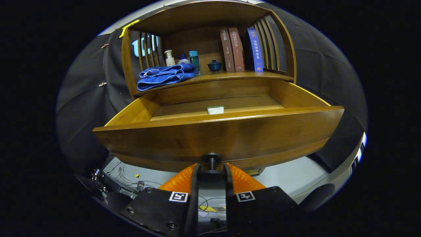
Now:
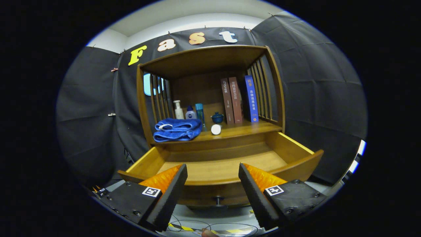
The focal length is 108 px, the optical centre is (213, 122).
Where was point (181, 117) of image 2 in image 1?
[172, 64]
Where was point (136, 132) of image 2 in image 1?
[128, 96]
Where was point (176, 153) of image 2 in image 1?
[166, 106]
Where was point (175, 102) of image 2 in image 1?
[166, 52]
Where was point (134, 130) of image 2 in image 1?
[126, 94]
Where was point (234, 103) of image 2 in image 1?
[234, 50]
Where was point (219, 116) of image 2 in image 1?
[217, 63]
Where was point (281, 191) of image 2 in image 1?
on the gripper
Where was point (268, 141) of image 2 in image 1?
[274, 94]
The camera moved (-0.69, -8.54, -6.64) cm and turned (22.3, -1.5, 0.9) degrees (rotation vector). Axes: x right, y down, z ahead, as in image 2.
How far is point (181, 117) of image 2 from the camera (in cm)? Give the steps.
Same point in image 1: (172, 64)
Lens distortion: too large to triangulate
Estimated depth ≈ 57.4 cm
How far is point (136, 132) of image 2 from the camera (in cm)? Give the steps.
Same point in image 1: (128, 96)
Lens distortion: too large to triangulate
Estimated depth ≈ 104.9 cm
